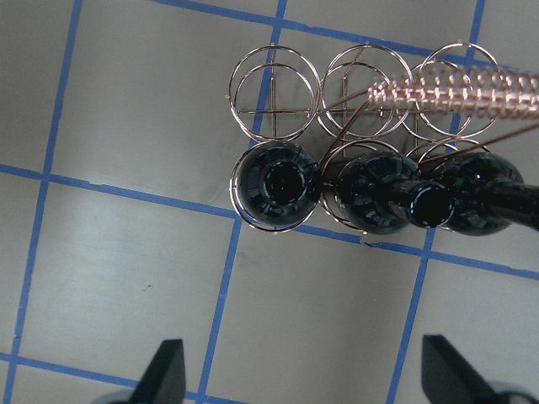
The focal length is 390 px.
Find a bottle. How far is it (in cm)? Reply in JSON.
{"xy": [491, 193], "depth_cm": 28.6}
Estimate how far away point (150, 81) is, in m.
0.47
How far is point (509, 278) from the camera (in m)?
0.49
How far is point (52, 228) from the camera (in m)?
0.48
